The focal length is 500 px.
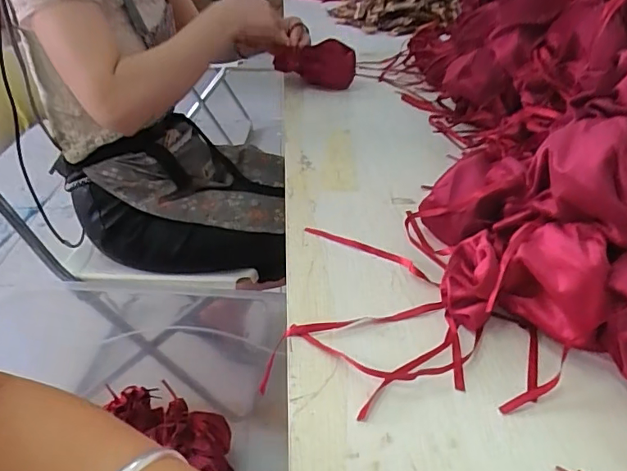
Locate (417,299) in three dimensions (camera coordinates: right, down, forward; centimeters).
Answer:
(8.8, 5.3, 42.1)

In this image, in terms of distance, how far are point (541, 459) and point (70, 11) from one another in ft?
2.265

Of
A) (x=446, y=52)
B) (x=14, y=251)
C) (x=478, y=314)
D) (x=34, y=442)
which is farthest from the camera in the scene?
(x=14, y=251)

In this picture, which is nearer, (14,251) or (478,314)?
(478,314)

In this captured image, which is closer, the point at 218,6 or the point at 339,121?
the point at 218,6

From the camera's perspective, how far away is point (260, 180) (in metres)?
1.060

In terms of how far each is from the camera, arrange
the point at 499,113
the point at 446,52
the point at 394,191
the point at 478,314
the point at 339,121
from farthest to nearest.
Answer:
the point at 446,52 → the point at 339,121 → the point at 499,113 → the point at 394,191 → the point at 478,314

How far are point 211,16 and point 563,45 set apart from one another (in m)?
0.471

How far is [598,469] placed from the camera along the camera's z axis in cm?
30.0

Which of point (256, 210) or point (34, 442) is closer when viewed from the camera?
point (34, 442)

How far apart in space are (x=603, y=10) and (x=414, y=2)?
33.38 inches

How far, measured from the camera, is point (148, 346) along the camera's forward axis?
992 mm

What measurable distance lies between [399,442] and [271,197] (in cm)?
70.8

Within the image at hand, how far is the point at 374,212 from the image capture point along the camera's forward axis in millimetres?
555

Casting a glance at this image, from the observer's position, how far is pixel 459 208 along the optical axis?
1.435ft

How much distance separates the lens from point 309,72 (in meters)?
0.903

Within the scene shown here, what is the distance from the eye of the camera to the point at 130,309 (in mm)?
954

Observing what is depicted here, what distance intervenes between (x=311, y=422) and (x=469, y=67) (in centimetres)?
54.4

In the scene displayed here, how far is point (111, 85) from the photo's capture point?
2.195 ft

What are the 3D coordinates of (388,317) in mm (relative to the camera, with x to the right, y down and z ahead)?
(61, 67, 405)

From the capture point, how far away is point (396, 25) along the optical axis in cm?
119.3

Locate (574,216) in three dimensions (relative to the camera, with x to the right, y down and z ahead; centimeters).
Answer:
(19.2, -1.4, 36.7)

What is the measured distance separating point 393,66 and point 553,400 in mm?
760
